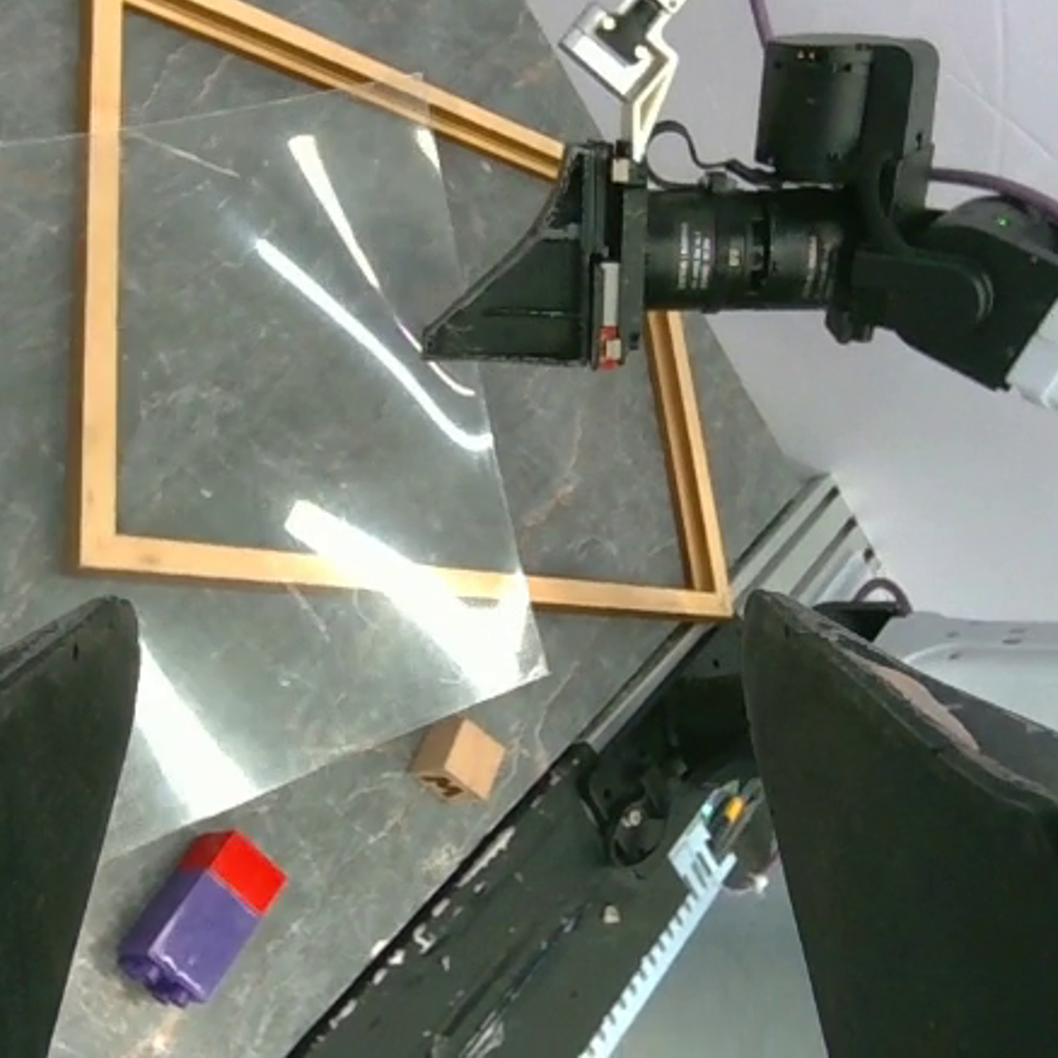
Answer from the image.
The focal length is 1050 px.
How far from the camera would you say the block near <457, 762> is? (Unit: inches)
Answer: ~20.0 inches
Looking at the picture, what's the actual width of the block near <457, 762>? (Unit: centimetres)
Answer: ~4.2 centimetres
